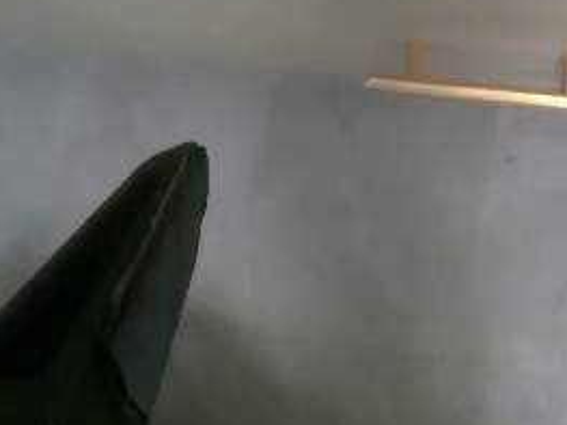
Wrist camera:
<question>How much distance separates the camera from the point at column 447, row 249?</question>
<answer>Relative to the camera, the point at column 447, row 249 sits at a depth of 59.9 centimeters.</answer>
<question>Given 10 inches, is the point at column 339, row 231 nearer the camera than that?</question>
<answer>No.</answer>
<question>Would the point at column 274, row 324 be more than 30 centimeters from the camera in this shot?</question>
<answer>Yes.</answer>
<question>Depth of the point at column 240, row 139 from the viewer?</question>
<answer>The point at column 240, row 139 is at a depth of 63.1 centimeters.</answer>
